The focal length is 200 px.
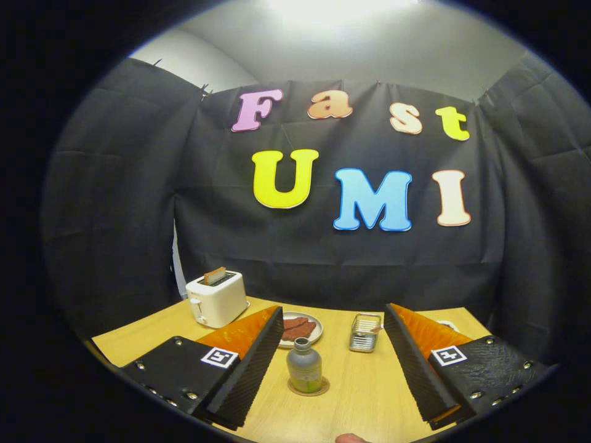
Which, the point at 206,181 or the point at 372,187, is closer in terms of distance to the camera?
the point at 372,187

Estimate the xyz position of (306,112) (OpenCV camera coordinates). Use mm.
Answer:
(24, -620, 866)

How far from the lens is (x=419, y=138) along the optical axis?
2.314 ft

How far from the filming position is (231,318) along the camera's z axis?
585mm

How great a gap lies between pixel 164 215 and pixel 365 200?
108.8 centimetres

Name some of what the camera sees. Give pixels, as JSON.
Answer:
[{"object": "round brown coaster", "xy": [324, 386]}, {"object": "pale wooden table", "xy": [361, 400]}]

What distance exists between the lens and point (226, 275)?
0.670 m

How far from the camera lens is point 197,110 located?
42.16 inches

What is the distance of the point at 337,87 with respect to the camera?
82.5 centimetres

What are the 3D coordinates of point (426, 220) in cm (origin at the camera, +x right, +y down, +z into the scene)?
(51.8, -0.9, 68.6)

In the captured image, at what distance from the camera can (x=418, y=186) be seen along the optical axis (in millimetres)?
705

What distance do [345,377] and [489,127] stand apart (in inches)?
51.86

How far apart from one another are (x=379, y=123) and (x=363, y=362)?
1.027 meters

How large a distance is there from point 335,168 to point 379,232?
1.171 ft

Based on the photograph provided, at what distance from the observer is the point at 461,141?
0.638 m

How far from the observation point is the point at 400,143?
733 millimetres

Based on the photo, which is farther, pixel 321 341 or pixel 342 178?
pixel 342 178

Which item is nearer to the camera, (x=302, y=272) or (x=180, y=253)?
(x=302, y=272)
